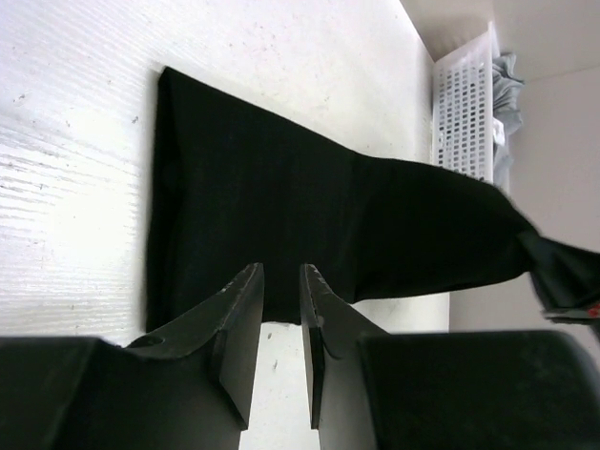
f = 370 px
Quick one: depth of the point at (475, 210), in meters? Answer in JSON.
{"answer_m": 0.377}
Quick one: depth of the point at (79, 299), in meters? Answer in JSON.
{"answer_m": 0.183}
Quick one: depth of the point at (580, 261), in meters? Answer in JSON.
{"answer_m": 0.354}
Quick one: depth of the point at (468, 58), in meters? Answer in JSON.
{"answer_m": 0.654}
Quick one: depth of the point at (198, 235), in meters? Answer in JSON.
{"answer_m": 0.235}
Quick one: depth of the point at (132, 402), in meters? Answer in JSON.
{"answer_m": 0.045}
